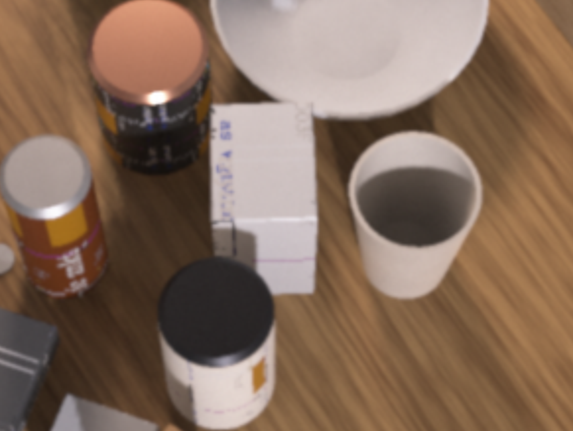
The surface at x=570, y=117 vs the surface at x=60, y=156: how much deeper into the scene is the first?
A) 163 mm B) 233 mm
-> A)
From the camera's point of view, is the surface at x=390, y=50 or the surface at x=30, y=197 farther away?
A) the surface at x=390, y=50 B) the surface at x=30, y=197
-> A)
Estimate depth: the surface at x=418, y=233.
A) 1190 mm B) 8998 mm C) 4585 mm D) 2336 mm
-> A)
